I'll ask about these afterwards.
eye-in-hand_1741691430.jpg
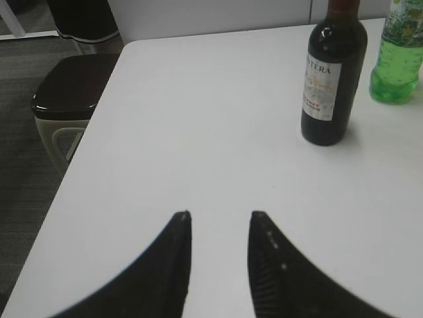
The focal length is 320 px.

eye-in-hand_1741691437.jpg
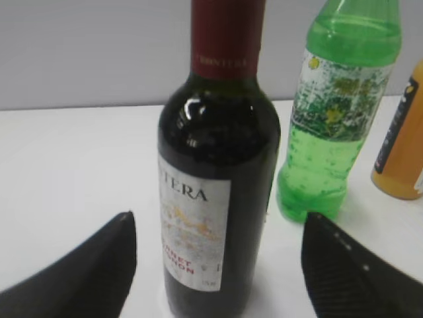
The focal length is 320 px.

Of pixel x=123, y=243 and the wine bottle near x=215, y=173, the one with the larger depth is the wine bottle near x=215, y=173.
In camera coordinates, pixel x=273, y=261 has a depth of 26.7 cm.
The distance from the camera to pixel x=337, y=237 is 9.7 cm.
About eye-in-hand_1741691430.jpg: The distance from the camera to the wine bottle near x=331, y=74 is 37.2 cm.
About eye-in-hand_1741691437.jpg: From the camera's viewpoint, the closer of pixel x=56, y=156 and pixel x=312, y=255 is pixel x=312, y=255.
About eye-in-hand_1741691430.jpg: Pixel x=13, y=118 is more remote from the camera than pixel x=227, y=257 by 132.9 cm.
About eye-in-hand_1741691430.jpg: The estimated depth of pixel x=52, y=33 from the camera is 222.0 cm.
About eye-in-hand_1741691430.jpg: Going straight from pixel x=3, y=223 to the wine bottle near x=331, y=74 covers 135.5 cm.
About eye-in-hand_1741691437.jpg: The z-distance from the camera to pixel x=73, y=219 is 29.0 cm.
